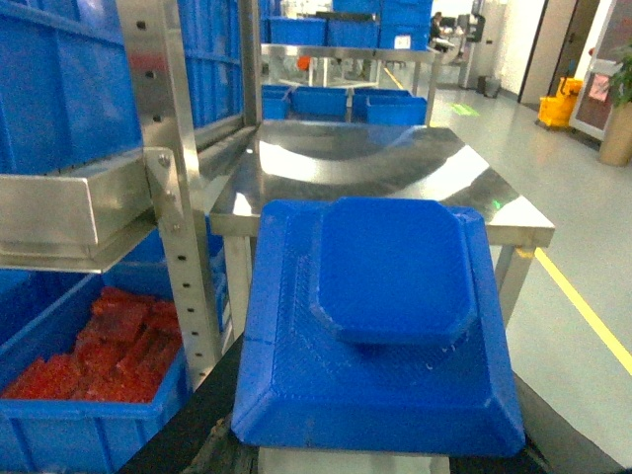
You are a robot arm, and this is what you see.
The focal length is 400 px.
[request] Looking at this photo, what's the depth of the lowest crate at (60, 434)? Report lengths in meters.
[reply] 0.653 meters
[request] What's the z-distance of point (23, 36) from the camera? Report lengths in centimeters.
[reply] 41.4 centimeters
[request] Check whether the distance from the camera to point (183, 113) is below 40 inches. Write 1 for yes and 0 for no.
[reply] 1
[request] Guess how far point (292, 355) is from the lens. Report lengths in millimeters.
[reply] 63 millimeters
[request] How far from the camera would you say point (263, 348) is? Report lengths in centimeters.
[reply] 6.4 centimeters
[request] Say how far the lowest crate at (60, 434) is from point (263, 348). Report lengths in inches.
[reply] 30.7 inches
